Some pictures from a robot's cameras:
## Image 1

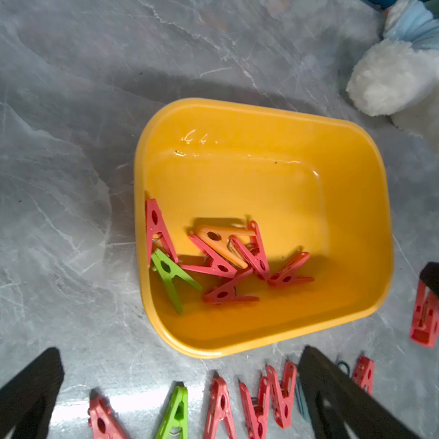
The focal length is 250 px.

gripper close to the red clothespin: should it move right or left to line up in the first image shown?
Right
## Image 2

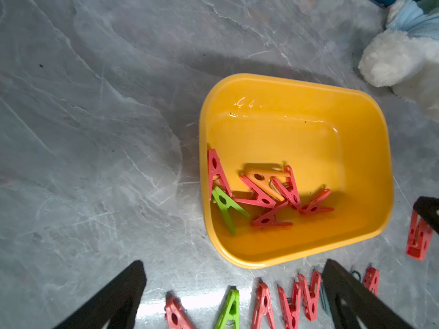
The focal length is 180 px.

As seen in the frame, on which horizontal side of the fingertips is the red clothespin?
Right
